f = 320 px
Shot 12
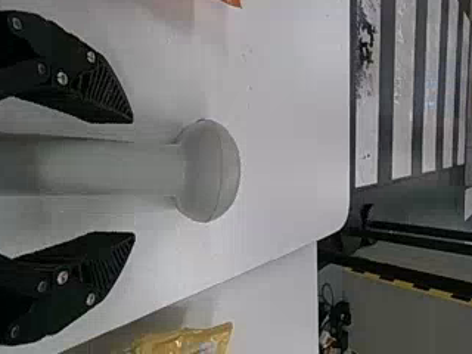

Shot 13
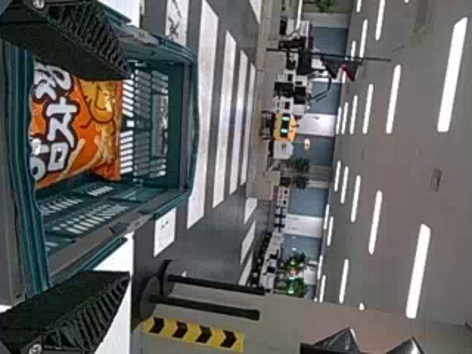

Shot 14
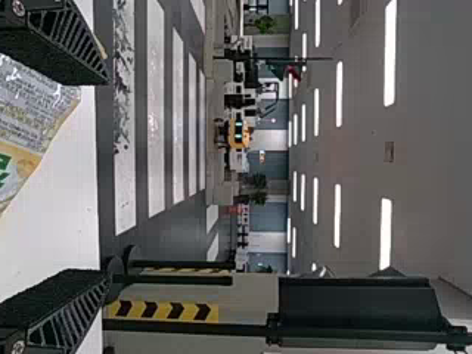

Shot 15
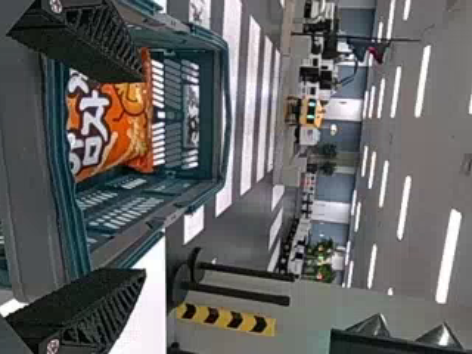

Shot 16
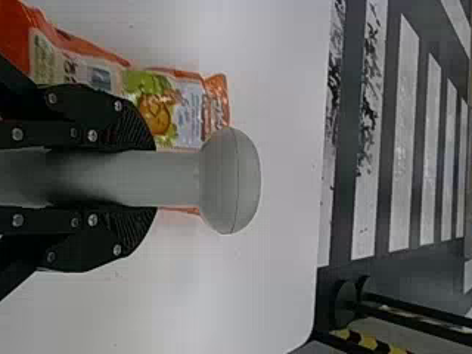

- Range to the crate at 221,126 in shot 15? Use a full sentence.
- By my estimate, the crate at 221,126 in shot 15 is 0.45 m from the camera.
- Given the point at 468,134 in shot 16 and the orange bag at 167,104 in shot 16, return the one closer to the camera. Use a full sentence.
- Between the point at 468,134 in shot 16 and the orange bag at 167,104 in shot 16, the lens is nearest to the orange bag at 167,104 in shot 16.
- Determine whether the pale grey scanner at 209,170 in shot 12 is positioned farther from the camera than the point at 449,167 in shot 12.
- no
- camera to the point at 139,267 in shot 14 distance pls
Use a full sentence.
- The point at 139,267 in shot 14 lies at roughly 2.76 m from the camera.
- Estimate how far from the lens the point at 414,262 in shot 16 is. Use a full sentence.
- The camera is separated from the point at 414,262 in shot 16 by 3.32 m.
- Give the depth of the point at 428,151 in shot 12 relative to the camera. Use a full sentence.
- The camera is separated from the point at 428,151 in shot 12 by 3.51 m.
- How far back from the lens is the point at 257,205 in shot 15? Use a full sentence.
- Seen from the camera, the point at 257,205 in shot 15 lies at a depth of 5.32 m.
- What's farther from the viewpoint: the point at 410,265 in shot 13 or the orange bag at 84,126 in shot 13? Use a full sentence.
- From the camera's viewpoint, the farther of the point at 410,265 in shot 13 and the orange bag at 84,126 in shot 13 is the point at 410,265 in shot 13.
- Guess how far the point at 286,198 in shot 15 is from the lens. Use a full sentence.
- The distance from the camera to the point at 286,198 in shot 15 comes out to 9.40 m.
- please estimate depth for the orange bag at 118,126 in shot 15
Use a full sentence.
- The orange bag at 118,126 in shot 15 has a depth from the camera of 0.37 m.
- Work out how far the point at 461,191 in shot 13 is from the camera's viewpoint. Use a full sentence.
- The z-distance from the camera to the point at 461,191 in shot 13 is 3.10 m.
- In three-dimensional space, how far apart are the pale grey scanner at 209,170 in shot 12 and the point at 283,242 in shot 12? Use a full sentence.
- A straight line from the pale grey scanner at 209,170 in shot 12 to the point at 283,242 in shot 12 would be 0.19 m long.
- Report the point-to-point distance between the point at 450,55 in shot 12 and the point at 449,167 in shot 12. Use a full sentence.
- Between the point at 450,55 in shot 12 and the point at 449,167 in shot 12, the distance is 1.47 m.
